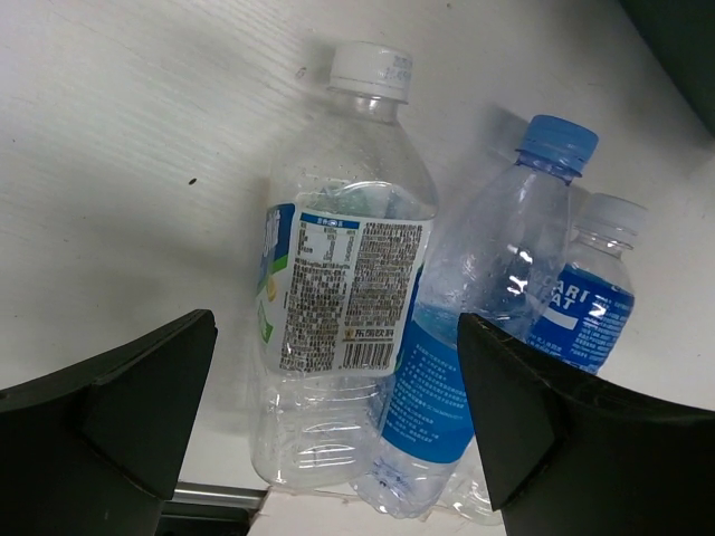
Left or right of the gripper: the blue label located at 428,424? I'm going with right.
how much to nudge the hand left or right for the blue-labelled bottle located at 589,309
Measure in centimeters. Around 13.2 cm to the right.
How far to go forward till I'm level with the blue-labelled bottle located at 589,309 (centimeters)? Roughly 4.9 cm.
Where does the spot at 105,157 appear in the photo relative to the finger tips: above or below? In the photo, the spot at 105,157 is above the finger tips.
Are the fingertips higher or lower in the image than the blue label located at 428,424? In the image, the fingertips appear higher than the blue label located at 428,424.
